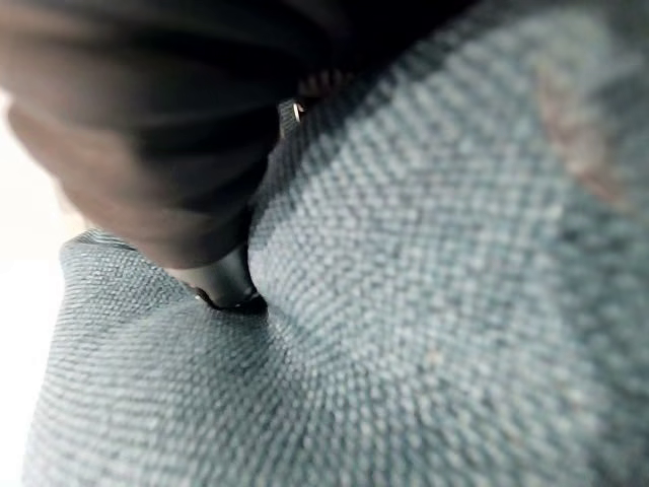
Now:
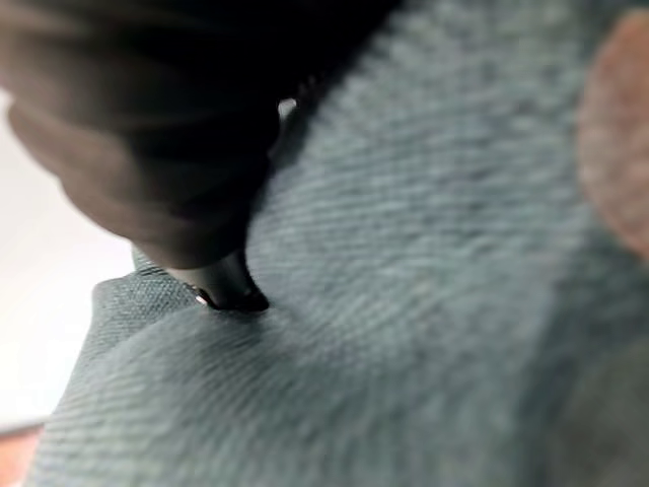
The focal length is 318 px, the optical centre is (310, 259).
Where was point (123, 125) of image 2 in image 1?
on the gripper
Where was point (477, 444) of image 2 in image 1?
out of view
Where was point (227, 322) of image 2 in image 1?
on the gripper
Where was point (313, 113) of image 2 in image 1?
on the gripper
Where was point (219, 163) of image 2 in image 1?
on the gripper
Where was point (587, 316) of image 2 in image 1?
out of view
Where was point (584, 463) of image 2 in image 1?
out of view
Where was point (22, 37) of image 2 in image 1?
on the gripper
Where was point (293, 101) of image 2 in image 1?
on the gripper
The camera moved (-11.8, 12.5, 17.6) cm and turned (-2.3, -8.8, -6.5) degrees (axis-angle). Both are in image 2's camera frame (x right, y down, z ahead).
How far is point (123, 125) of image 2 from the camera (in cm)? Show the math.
Same point in image 1: it moves with the camera, so can't triangulate
Estimated depth ≈ 4.8 cm
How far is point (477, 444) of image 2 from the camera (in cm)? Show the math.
Same point in image 1: out of view, so can't triangulate
Estimated depth ≈ 4.1 cm
